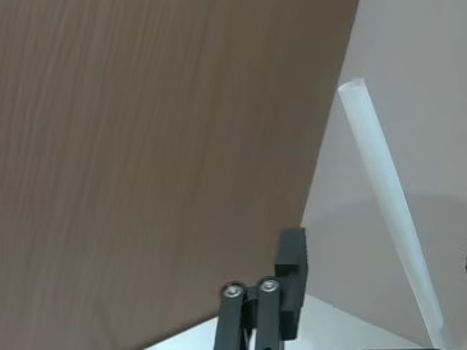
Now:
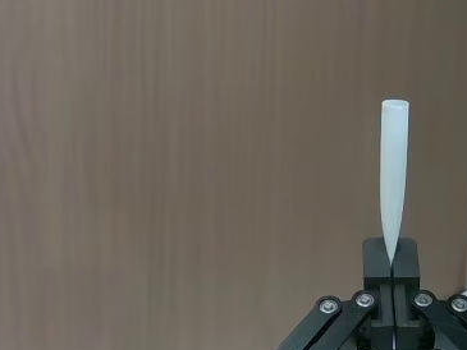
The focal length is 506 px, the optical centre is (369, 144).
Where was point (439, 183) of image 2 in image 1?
[274, 171]
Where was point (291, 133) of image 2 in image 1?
[106, 80]
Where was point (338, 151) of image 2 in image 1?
[164, 114]
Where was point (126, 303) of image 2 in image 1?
out of view
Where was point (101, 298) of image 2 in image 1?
out of view
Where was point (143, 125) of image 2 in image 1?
out of view
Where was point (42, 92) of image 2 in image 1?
out of view
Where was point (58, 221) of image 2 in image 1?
out of view
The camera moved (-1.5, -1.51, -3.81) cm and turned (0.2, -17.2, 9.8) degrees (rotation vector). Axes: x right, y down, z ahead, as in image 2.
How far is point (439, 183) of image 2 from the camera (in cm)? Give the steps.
Match in image 1: (274, 171)
Lens distortion: small
Corrected for the turn = (274, 171) rotated by (-0.2, 17.2, -9.8) degrees = (433, 175)
Shift in y = 175 - 183 = -8 px, too small to triangulate
Depth ≈ 78.2 cm
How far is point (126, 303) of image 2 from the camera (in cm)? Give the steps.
Match in image 1: out of view, so can't triangulate
Depth ≈ 41.4 cm
